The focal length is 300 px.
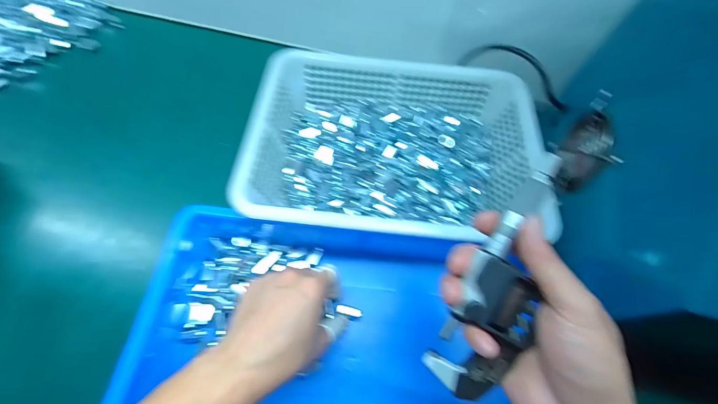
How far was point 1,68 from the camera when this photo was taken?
44.6cm

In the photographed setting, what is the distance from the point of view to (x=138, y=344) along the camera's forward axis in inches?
9.77

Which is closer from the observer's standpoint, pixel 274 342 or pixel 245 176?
pixel 274 342

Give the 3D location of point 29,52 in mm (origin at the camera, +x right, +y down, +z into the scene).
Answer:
(-506, -229, 462)

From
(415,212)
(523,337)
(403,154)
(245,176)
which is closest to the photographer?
(523,337)

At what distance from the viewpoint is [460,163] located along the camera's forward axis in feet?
1.252

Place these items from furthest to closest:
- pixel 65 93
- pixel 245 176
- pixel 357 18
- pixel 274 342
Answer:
1. pixel 357 18
2. pixel 65 93
3. pixel 245 176
4. pixel 274 342

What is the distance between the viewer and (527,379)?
7.15 inches

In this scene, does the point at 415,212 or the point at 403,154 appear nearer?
the point at 415,212

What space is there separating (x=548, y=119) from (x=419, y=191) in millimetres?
207

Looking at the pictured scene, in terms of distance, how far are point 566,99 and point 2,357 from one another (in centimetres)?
67.5

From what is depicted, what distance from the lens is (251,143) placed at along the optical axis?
0.317m

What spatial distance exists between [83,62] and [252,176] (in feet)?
1.349

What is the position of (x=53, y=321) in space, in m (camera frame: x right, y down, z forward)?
(-0.312, 0.122, 0.308)

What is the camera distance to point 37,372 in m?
0.289

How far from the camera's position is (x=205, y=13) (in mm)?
614

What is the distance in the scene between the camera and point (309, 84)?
1.340ft

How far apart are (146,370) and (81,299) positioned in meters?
0.143

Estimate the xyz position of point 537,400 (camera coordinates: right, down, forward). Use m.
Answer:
(0.104, 0.115, 0.175)

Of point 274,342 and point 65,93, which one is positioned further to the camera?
point 65,93

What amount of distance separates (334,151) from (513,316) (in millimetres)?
267

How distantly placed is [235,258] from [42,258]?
0.222 meters

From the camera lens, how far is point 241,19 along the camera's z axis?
65.4 centimetres
